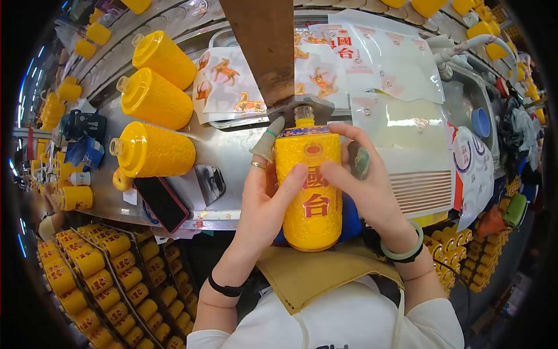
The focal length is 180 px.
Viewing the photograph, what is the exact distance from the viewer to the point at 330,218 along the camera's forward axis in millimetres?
213

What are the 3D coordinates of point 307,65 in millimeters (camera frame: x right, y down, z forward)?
(47, -217, 330)

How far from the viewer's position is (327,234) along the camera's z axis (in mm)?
216

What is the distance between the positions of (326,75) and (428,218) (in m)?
0.40

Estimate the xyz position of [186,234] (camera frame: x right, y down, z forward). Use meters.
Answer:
(-0.403, 0.270, 0.620)

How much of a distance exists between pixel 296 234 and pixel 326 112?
0.23 m

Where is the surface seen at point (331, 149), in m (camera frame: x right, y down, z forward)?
(0.054, -0.022, 0.202)

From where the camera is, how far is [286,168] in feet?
0.68

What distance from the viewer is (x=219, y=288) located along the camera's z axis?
234mm

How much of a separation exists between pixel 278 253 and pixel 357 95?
12.90 inches

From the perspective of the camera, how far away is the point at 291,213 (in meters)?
0.22

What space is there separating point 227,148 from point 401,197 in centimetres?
37.2

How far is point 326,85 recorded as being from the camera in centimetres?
32.7

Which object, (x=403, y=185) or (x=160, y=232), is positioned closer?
(x=403, y=185)

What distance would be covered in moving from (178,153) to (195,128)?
3.48 inches

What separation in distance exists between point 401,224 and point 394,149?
182 mm

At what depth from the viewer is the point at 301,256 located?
0.815ft

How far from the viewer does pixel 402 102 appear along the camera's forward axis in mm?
315

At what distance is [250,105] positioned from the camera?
1.110 ft
